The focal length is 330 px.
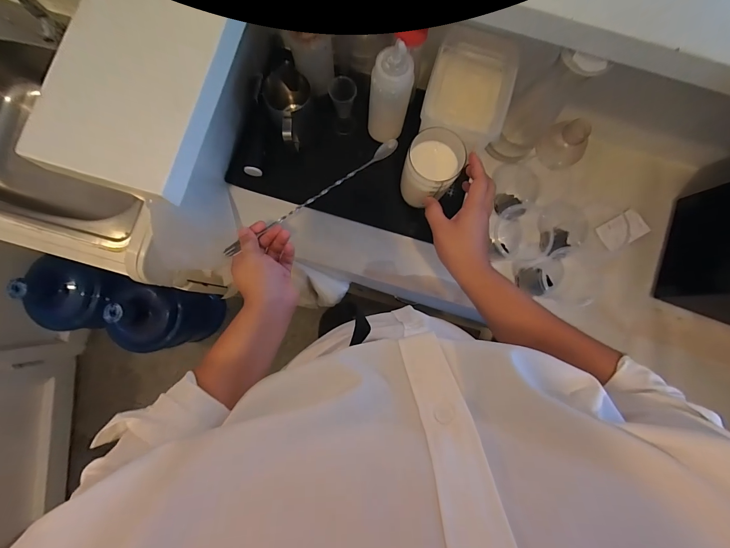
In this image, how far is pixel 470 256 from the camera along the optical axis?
437 millimetres

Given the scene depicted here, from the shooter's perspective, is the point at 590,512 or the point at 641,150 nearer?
the point at 590,512

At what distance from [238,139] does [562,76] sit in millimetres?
540

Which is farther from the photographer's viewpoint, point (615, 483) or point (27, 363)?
point (27, 363)

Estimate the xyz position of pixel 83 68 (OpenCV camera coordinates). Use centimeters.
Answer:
(-34.0, -24.7, 39.9)

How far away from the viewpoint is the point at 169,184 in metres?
0.352

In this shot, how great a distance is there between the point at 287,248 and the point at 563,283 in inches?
19.96

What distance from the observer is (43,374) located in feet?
3.882

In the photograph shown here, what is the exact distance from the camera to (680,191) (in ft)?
2.070

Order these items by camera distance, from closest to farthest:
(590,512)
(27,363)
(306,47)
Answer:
(590,512)
(306,47)
(27,363)

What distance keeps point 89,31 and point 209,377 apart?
43.4 centimetres

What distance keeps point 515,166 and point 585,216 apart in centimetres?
16.5

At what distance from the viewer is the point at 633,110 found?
25.34 inches

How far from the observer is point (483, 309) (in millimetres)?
433

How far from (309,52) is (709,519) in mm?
627

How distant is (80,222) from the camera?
2.043ft

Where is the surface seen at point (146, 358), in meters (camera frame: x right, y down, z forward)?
(-0.857, 0.331, 1.296)

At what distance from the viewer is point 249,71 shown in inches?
23.40

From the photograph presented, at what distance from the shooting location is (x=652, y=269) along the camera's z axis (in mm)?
613

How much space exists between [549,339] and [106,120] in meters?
0.625

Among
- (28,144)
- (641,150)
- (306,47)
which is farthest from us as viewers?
(641,150)

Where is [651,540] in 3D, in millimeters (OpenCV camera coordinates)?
(124, 115, 144)

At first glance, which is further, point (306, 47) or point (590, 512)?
point (306, 47)
